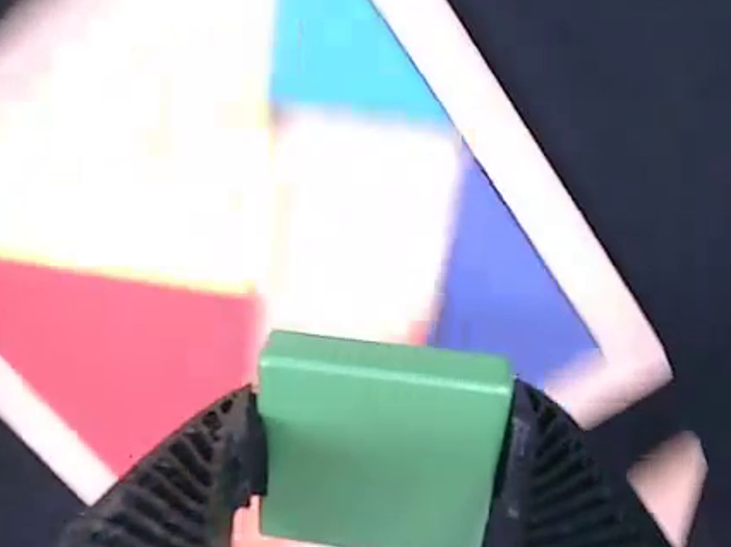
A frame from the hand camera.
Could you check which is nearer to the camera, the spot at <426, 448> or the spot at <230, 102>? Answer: spot at <426, 448>
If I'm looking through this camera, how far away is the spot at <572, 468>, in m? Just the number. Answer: 0.106
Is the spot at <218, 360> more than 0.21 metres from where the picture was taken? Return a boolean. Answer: false
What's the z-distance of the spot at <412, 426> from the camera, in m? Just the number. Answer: 0.122
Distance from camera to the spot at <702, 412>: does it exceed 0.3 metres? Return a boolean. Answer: false
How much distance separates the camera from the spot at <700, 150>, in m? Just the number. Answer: 0.157
